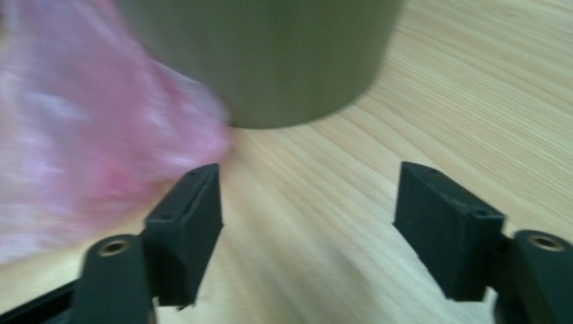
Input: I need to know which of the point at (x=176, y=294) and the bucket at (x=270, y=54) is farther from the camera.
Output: The bucket at (x=270, y=54)
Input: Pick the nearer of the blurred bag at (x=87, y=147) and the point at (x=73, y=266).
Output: The point at (x=73, y=266)
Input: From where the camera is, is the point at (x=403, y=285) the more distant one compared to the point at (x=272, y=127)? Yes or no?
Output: No
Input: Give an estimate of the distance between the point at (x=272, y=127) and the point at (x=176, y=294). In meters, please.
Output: 0.116 metres
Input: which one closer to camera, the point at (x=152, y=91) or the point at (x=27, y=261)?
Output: The point at (x=27, y=261)
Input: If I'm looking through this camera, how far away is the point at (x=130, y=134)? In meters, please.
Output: 0.173 metres
